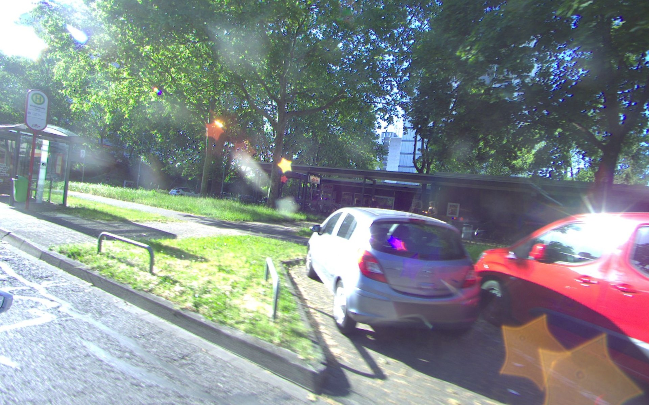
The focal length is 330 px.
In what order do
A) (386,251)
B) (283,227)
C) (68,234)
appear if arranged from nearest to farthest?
(386,251), (68,234), (283,227)

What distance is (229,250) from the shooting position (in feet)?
24.7

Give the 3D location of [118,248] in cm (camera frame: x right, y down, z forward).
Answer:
(-387, 67, 623)

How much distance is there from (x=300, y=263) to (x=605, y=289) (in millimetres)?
5368

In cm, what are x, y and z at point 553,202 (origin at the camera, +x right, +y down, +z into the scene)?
(1342, -51, 1968)

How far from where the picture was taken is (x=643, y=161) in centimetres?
3148

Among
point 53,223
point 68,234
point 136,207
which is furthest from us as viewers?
point 136,207

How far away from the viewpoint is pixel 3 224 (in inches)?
301

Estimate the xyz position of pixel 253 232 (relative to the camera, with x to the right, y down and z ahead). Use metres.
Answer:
(-2.48, 0.68, 11.42)

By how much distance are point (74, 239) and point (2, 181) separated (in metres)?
10.4

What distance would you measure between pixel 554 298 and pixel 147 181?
2227 inches

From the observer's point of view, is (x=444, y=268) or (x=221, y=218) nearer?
(x=444, y=268)

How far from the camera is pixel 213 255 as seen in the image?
6.34m

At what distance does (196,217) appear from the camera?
46.3 feet

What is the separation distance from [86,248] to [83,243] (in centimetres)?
113

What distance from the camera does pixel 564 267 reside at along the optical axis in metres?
3.94

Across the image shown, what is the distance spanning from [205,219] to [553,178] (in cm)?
1564

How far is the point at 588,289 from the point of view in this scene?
362 centimetres

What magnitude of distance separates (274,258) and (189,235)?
3241mm

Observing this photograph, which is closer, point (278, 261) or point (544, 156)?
point (278, 261)

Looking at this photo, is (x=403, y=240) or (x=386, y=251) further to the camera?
(x=403, y=240)

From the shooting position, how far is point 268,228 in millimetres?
13310

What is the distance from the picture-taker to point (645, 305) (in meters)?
3.09
